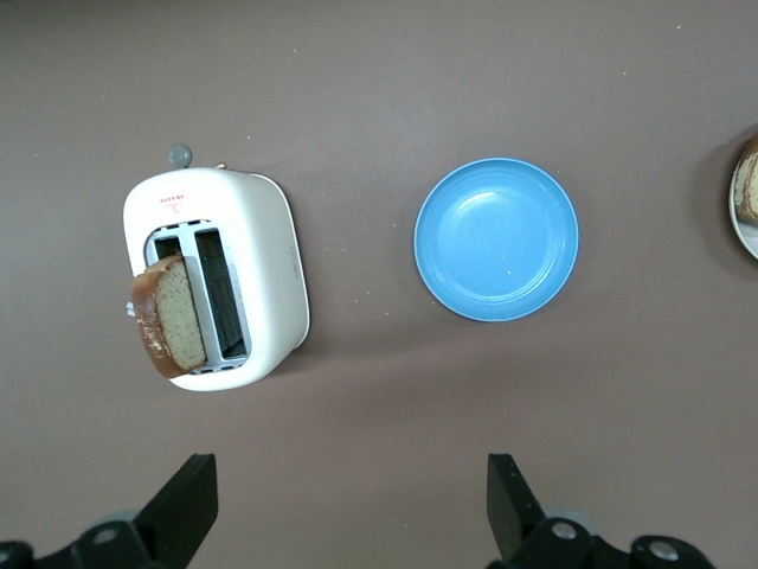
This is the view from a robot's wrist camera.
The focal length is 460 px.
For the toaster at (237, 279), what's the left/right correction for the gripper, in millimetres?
It's 132 millimetres left.

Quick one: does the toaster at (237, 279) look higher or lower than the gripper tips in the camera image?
The toaster at (237, 279) is higher in the camera image.

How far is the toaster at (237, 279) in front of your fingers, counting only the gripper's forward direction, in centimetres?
Roughly 28.6 centimetres ahead of the tips.

